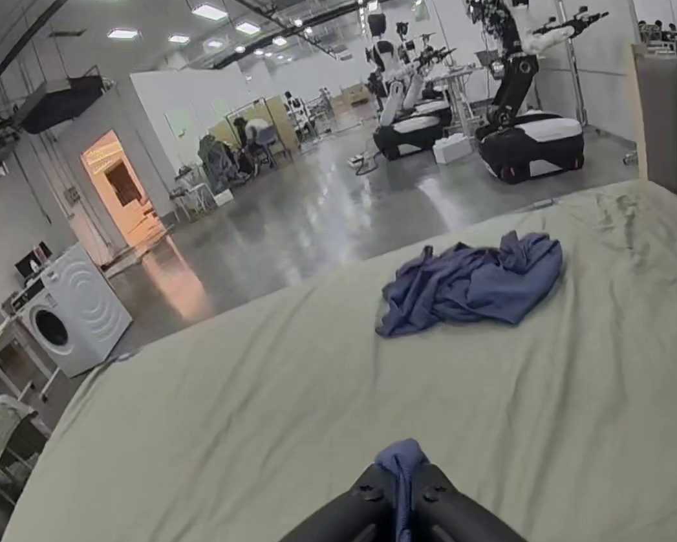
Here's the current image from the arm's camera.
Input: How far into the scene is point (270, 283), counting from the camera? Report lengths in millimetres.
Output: 2352mm
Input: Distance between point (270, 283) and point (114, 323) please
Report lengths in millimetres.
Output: 1527mm
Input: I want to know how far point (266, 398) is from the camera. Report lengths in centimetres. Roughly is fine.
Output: 64cm
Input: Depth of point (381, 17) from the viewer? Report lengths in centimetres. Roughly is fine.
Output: 329cm
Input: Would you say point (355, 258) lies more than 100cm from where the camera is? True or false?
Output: true
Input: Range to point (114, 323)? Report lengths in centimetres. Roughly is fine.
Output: 273cm
